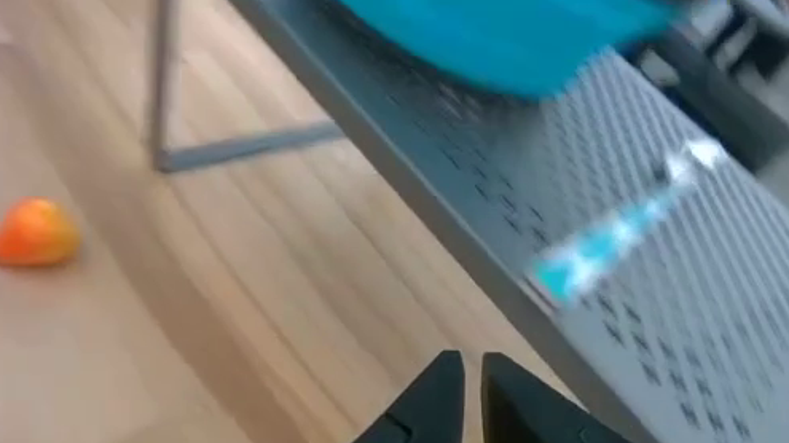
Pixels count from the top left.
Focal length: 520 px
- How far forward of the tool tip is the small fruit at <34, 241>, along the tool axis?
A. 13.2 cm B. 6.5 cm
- A. 13.2 cm
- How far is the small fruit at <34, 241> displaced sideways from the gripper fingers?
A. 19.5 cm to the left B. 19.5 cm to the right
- A. 19.5 cm to the left
